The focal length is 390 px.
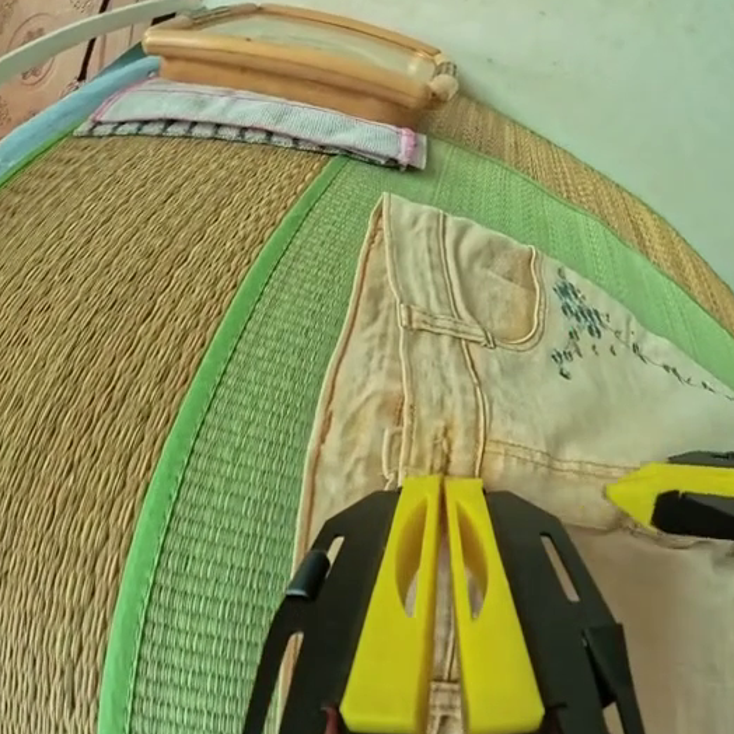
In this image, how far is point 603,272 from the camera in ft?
1.987

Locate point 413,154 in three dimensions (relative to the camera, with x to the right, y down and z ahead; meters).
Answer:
(0.055, -0.321, 0.567)

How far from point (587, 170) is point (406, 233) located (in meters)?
0.842

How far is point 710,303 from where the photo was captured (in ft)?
2.718

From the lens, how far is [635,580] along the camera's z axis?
0.260 meters

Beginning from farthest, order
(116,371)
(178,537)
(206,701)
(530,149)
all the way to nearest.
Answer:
(530,149)
(116,371)
(178,537)
(206,701)

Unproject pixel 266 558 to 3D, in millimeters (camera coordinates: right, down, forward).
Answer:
(-66, 112, 221)

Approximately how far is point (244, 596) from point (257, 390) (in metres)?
0.144

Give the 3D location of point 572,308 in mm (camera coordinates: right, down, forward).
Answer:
(252, -87, 465)

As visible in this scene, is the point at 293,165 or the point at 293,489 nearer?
the point at 293,489

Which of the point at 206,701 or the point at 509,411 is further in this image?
the point at 509,411

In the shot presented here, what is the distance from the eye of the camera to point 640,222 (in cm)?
88.4

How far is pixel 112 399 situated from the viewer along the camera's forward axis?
0.260 m

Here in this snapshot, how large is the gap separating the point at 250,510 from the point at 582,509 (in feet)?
0.846

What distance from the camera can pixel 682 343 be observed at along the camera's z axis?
601 mm

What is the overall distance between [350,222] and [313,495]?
0.315 m

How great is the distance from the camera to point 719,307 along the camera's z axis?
84.9 centimetres

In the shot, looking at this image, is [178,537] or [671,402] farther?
[671,402]

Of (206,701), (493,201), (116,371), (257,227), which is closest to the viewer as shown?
(206,701)

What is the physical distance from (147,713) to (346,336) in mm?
302

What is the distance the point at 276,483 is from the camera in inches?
9.90

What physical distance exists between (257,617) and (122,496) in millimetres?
116

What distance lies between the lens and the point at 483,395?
0.325 meters
